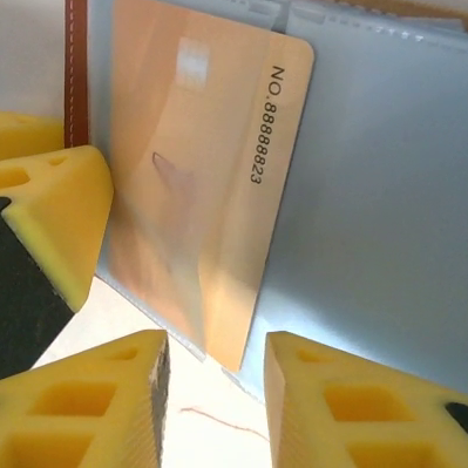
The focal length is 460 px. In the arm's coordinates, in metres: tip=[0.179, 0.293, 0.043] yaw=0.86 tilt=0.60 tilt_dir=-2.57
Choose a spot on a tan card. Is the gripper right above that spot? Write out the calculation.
Tan card: pixel (209, 89)
Going straight down, the gripper lands at: (264, 306)
Gap right in the picture: about -0.015 m
Gap up in the picture: about 0.050 m
Picture right, in the arm's axes = (cos(yaw), sin(yaw)) = (cos(0.86), sin(0.86)) = (0.652, 0.758)
Picture up, in the arm's axes = (-sin(yaw), cos(yaw)) = (-0.758, 0.652)
Move = gap right * picture right + gap up * picture up = -0.015 * (0.652, 0.758) + 0.050 * (-0.758, 0.652) = (-0.048, 0.021) m
New position = tip + move = (0.179, 0.293) + (-0.048, 0.021) = (0.131, 0.314) m
Distance to move = sqrt((-0.048)^2 + 0.021^2) = 0.052 m
Lined up (within 0.02 m)? 0.052 >= 0.02, so no
